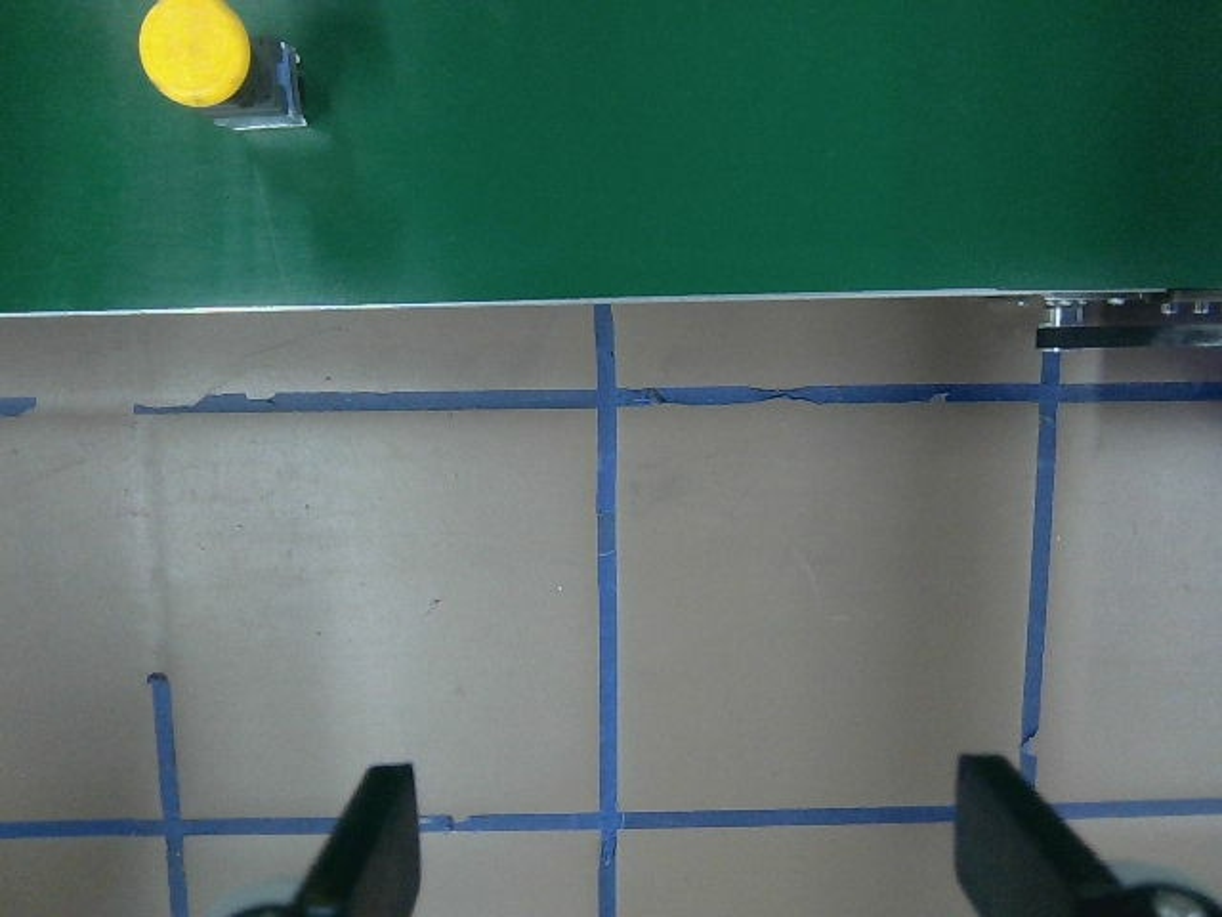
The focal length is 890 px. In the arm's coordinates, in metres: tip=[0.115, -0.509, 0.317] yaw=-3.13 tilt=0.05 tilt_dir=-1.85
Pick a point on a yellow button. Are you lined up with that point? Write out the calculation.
Yellow button: at (193, 39)
Where the gripper would land: (630, 528)
Offset right in the image ≈ -0.163 m
Offset up in the image ≈ 0.208 m
Image right, in the arm's axes = (cos(yaw), sin(yaw)) = (cos(-3.13), sin(-3.13)) = (-1.000, -0.012)
Image up, in the arm's axes = (-sin(yaw), cos(yaw)) = (0.012, -1.000)
Move = offset right × image right + offset up × image up = -0.163 × (-1.000, -0.012) + 0.208 × (0.012, -1.000) = (0.165, -0.206) m
New position = tip + move = (0.115, -0.509) + (0.165, -0.206) = (0.280, -0.715) m
Length of the move = √(0.165² + (-0.206)²) = 0.264 m
Lined up (within 0.02 m)? 0.264 ≥ 0.02, so no
